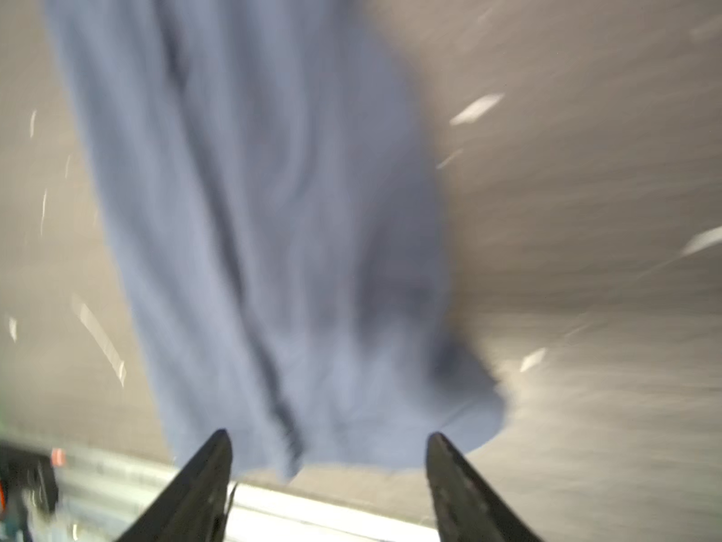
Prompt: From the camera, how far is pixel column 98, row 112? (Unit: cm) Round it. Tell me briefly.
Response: About 20 centimetres from the camera.

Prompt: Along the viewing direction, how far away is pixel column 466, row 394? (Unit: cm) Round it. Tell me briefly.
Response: 17 centimetres.

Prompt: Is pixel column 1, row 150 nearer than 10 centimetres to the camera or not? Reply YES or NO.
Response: NO

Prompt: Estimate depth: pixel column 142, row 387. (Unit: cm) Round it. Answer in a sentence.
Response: I'd estimate 23 centimetres.

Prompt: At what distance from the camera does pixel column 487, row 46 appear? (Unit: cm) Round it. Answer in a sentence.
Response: It's 14 centimetres away.

